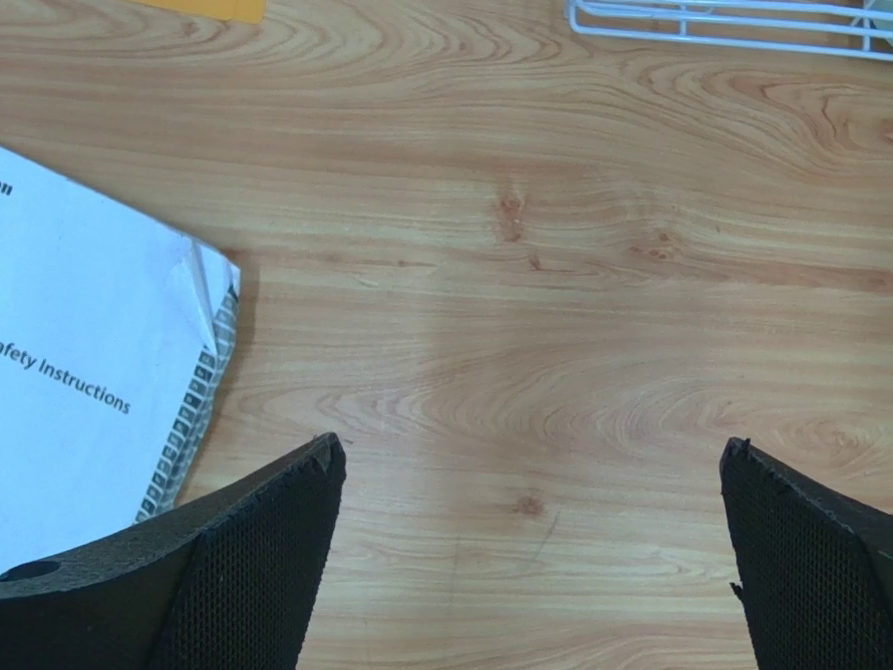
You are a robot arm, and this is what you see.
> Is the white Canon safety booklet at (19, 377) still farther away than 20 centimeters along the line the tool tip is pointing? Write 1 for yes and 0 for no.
0
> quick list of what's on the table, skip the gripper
white booklet, white wire rack, flat orange-yellow item
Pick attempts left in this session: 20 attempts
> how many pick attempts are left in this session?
20 attempts
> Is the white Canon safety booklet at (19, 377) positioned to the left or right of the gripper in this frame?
left
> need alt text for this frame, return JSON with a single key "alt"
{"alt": "Wrist camera view of a wood-grain table with a white safety instructions booklet on the left, a white wire rack at the top right and black gripper fingers at the bottom"}
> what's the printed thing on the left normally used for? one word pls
Reading
